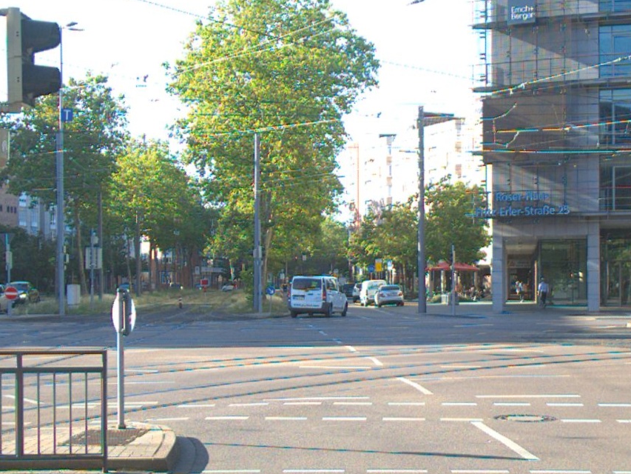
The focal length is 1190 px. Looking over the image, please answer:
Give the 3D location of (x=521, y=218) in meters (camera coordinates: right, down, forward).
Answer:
(11.11, -0.97, 63.96)

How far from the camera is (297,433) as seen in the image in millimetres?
12606

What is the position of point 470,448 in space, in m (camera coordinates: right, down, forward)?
(1.50, 1.95, 11.47)

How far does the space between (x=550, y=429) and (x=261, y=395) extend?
5.66 meters

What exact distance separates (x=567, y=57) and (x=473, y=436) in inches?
2087

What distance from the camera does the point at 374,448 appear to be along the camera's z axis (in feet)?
37.5

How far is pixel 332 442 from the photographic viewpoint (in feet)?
39.0

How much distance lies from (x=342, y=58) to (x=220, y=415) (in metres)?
53.7

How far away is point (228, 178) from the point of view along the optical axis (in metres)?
67.7

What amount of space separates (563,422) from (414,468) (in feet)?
13.1

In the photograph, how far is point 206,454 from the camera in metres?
11.0

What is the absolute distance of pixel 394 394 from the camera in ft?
55.8

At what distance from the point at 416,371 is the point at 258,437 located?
9.56 m

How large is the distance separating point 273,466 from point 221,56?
187ft

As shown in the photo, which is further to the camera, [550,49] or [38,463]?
[550,49]

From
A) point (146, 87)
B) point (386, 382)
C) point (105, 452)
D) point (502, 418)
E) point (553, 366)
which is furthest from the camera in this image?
point (146, 87)

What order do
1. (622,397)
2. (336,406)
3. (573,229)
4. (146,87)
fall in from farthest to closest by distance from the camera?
(573,229) > (146,87) > (622,397) > (336,406)

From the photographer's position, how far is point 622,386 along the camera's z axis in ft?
59.5

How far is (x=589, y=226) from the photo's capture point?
6241 cm

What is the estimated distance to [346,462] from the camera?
10.6 meters

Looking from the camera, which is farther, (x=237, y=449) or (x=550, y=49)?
(x=550, y=49)

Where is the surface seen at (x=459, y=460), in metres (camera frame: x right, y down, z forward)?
(1.31, 1.94, 10.79)

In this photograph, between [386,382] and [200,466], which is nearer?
[200,466]
